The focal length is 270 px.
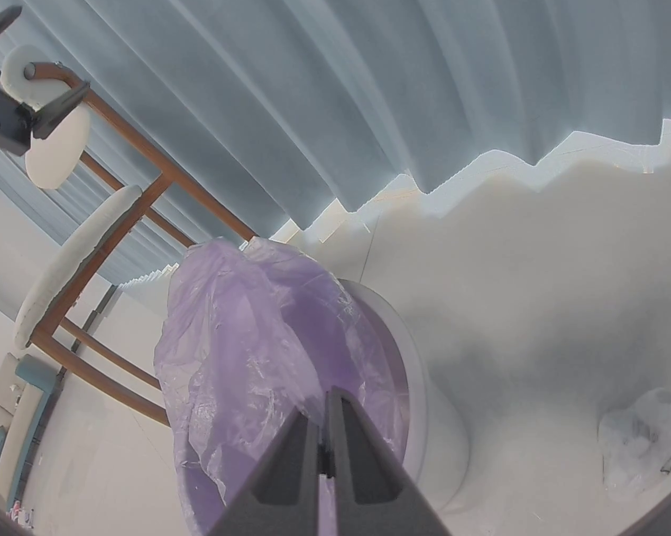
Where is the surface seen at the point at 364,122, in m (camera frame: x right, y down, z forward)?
(0.062, -0.311, 0.542)

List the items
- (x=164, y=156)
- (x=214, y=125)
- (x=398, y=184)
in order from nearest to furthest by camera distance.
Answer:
(x=164, y=156), (x=214, y=125), (x=398, y=184)

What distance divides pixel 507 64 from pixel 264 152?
0.54 metres

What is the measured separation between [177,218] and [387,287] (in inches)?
32.38

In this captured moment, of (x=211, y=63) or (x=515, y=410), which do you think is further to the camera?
(x=211, y=63)

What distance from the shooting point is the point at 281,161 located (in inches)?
25.43

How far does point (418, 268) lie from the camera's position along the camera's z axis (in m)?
0.49

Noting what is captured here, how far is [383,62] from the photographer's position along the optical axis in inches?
14.47

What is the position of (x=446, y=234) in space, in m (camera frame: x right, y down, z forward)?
(0.210, -0.062, 0.496)

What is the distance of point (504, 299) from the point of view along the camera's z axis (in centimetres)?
35.9

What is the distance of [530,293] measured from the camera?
0.34 meters

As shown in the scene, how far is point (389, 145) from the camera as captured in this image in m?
0.56

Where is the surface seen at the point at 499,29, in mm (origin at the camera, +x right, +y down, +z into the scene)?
(231, -331, 266)

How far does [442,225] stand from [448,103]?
23.5 cm

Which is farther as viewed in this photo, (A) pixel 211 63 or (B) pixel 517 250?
(A) pixel 211 63

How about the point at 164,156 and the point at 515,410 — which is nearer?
the point at 515,410

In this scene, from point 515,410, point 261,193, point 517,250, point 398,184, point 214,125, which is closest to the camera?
point 515,410

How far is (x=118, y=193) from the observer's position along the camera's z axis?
0.41 metres

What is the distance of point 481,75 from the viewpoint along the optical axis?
1.223ft

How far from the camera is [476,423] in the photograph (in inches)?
11.33

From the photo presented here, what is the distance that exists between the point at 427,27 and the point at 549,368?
1.759 feet

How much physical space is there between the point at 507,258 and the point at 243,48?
58.0 centimetres

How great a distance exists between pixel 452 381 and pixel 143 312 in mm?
1738
